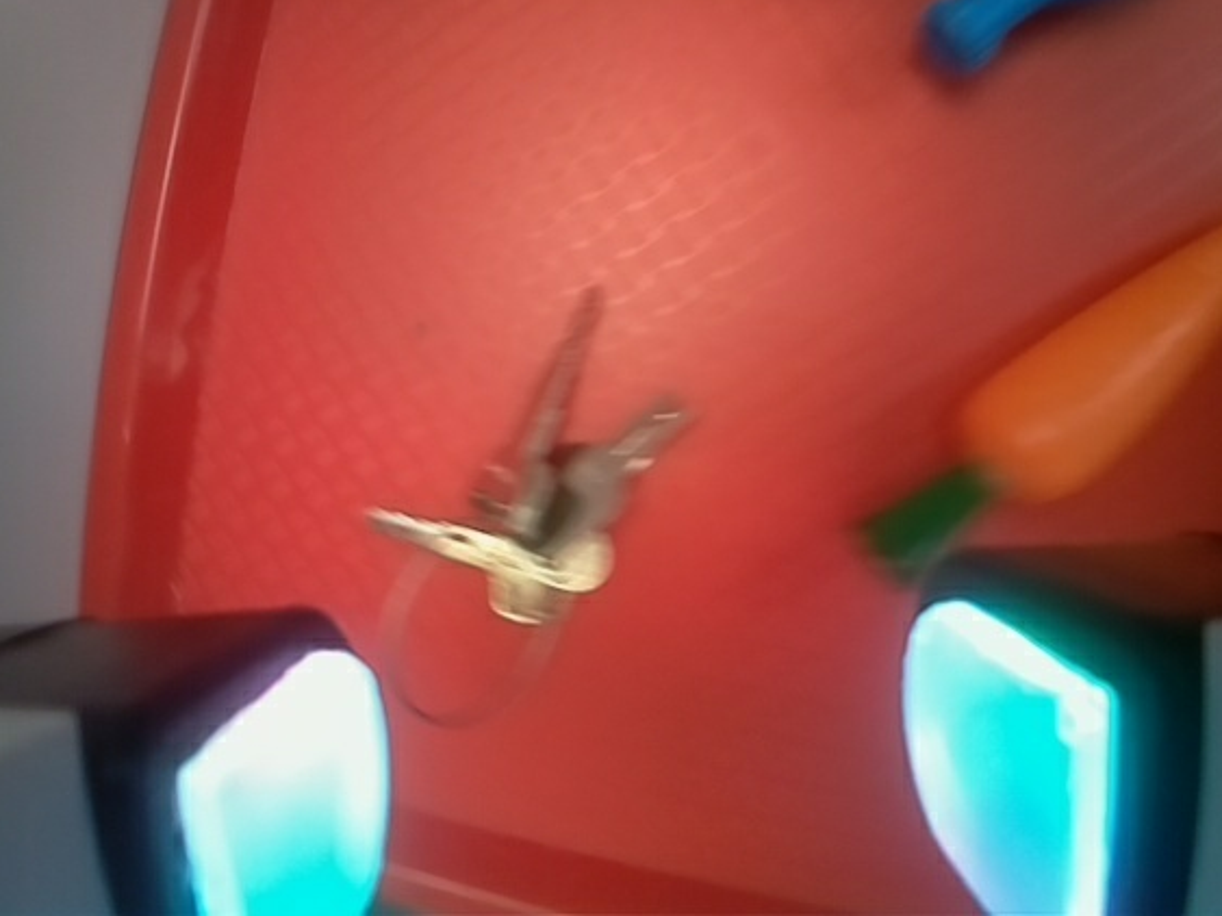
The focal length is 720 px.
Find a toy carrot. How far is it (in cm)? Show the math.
Location: (1112, 396)
Opposite edges: (1046, 334), (1131, 446)
Apparent span = sqrt((1131 - 1046)^2 + (446 - 334)^2) = 141 px
True span ≈ 2.9 cm
Distance = focal length * true span / apparent span = 720 * 2.9 / 141 = 14.8 cm
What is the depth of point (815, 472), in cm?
17.3
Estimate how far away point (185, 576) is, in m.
0.19
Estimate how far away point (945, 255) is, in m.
0.17
